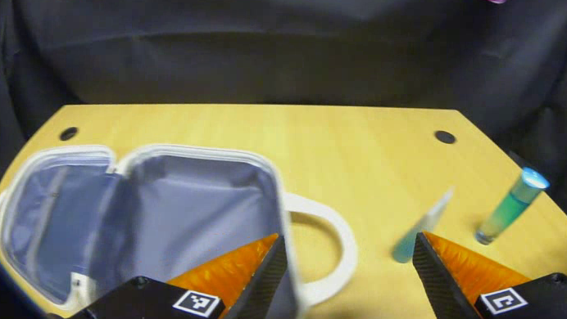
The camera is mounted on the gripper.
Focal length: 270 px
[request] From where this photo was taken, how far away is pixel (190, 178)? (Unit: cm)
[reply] Approximately 35.2 centimetres
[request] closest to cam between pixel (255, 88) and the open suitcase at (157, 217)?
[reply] The open suitcase at (157, 217)
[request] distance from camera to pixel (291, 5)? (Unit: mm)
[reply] Approximately 424 millimetres
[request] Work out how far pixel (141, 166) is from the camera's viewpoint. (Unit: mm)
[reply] Approximately 326 millimetres
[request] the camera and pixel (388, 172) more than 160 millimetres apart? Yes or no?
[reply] Yes
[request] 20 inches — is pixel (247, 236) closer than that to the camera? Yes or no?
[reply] Yes
